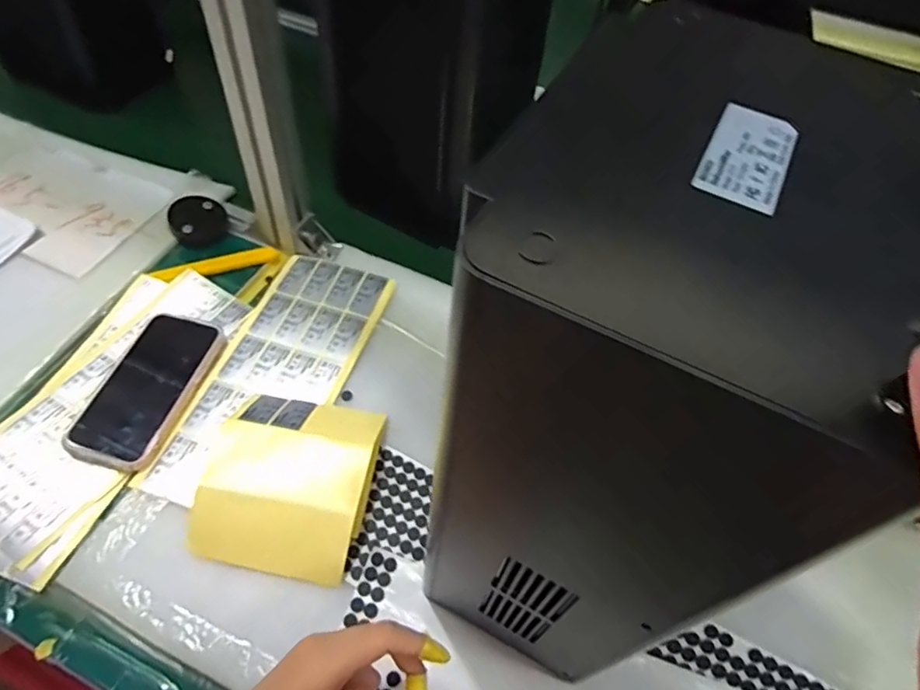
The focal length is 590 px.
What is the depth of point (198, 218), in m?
0.63
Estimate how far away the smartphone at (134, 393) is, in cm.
51.9
